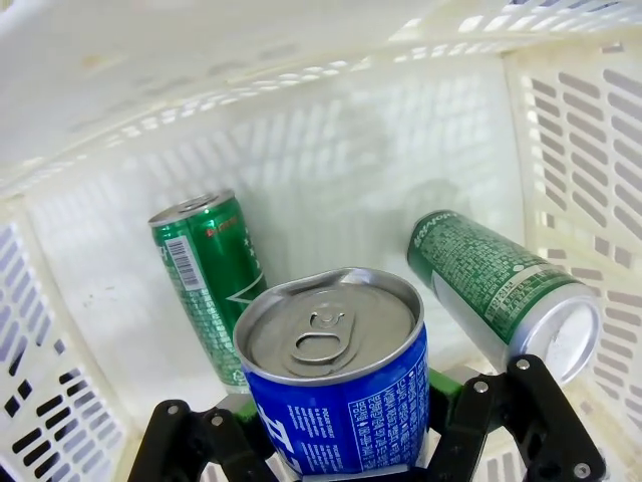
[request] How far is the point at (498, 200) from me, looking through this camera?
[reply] 23.4 cm
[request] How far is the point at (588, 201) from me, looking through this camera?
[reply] 16.8 cm
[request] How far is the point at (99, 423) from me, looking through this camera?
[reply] 23.2 cm
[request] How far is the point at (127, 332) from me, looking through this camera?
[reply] 24.5 cm
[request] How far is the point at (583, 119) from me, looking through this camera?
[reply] 15.3 cm
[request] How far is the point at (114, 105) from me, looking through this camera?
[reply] 8.8 cm
